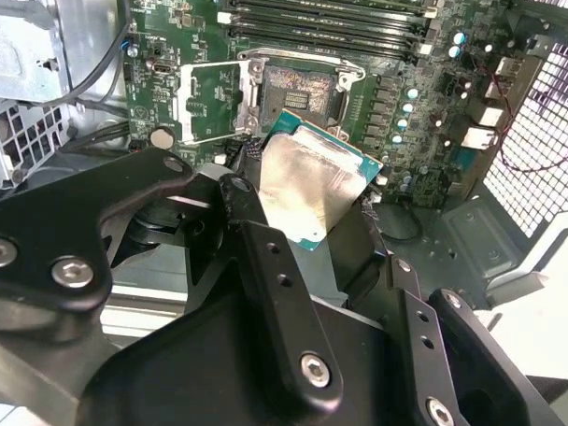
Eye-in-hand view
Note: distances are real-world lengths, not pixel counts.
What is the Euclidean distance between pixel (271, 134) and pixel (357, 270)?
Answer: 2.2 inches.
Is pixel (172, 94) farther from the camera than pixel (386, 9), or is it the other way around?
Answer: Pixel (172, 94).
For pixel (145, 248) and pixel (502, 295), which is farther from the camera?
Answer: Pixel (502, 295).
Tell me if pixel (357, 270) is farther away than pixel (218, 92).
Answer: No.
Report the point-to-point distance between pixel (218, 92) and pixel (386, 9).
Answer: 5.6 inches.
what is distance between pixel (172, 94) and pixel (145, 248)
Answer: 9.6 inches.
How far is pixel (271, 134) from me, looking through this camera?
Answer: 5.3 inches.
